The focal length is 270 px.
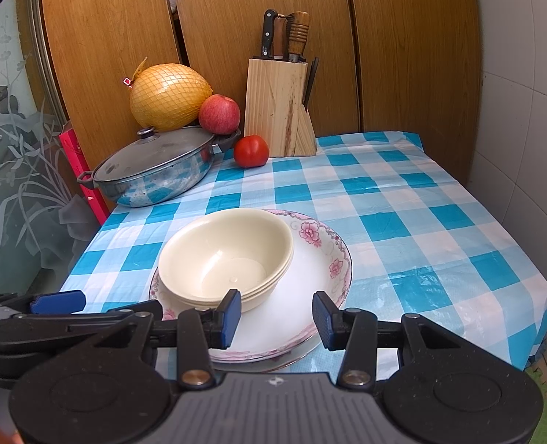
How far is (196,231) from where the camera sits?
0.853ft

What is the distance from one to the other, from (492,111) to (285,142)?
0.572 meters

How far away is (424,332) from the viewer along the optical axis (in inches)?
3.00

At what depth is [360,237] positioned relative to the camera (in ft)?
1.064

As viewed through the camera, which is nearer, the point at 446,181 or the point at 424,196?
the point at 424,196

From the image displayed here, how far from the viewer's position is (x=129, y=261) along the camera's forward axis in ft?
1.134

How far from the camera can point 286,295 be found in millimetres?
244

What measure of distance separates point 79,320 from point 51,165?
2.819ft

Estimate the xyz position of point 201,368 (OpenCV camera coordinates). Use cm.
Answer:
(-1.8, 3.5, 5.8)

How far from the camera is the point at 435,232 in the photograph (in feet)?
1.013

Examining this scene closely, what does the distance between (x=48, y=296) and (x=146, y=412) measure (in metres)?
0.183

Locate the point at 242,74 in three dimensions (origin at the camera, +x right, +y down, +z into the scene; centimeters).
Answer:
(-6.7, -32.4, 53.8)

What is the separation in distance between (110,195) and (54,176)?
485mm

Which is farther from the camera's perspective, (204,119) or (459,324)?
(204,119)

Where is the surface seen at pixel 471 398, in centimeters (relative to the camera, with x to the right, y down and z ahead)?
(4.4, 3.8, 3.9)

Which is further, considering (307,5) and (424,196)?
(307,5)

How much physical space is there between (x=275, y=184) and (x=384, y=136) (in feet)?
1.071

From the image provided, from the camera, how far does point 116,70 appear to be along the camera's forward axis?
510 millimetres

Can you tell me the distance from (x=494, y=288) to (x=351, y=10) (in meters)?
0.589

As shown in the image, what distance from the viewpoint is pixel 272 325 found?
0.220 m

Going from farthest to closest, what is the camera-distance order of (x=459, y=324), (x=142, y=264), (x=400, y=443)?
(x=142, y=264) → (x=459, y=324) → (x=400, y=443)

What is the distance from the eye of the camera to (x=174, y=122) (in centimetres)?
48.8

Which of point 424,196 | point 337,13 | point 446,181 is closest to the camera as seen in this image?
point 424,196
